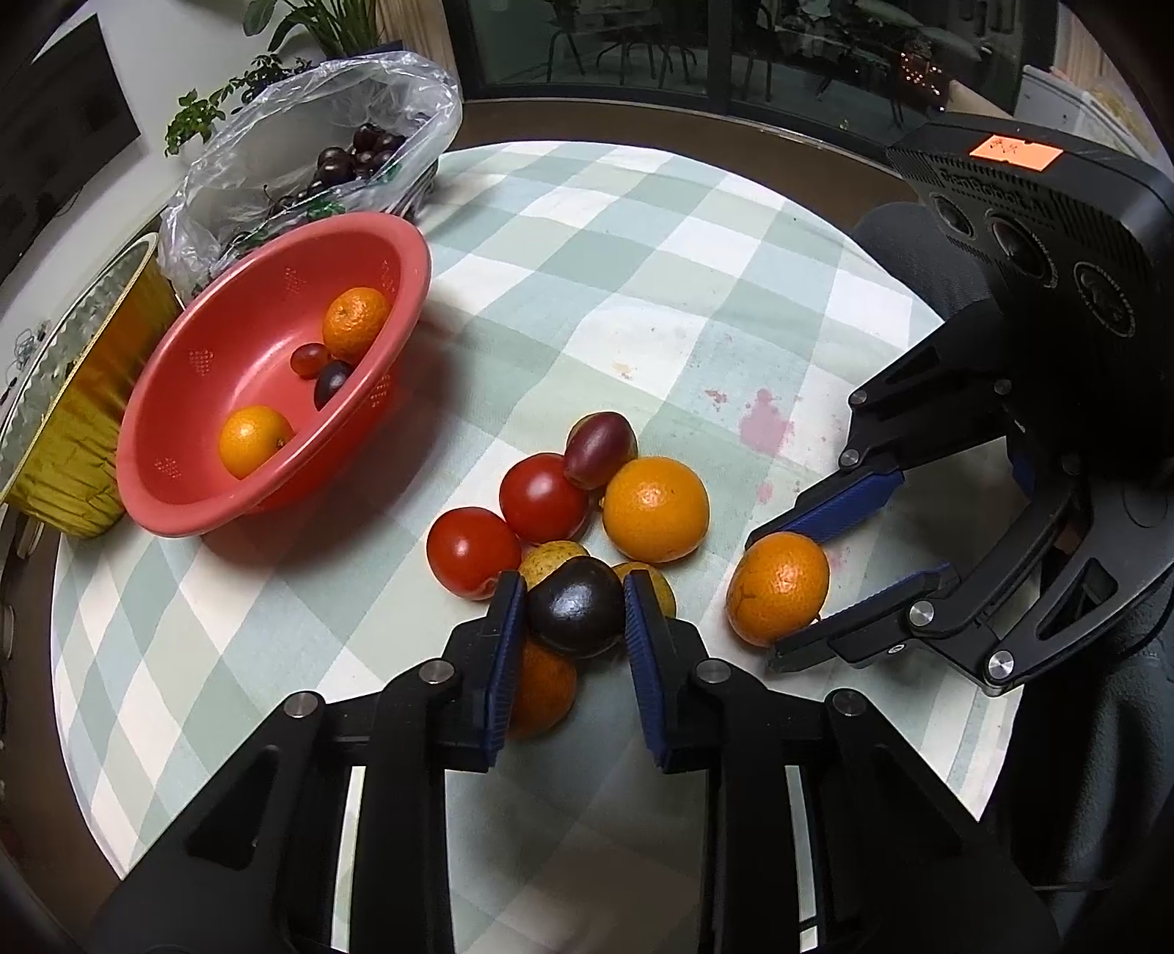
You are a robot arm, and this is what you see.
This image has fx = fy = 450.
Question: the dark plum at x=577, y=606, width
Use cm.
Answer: 2.7

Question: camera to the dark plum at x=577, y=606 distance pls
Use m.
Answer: 0.113

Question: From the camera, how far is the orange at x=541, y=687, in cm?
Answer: 11.6

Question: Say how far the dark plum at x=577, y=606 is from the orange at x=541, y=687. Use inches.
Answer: 1.1

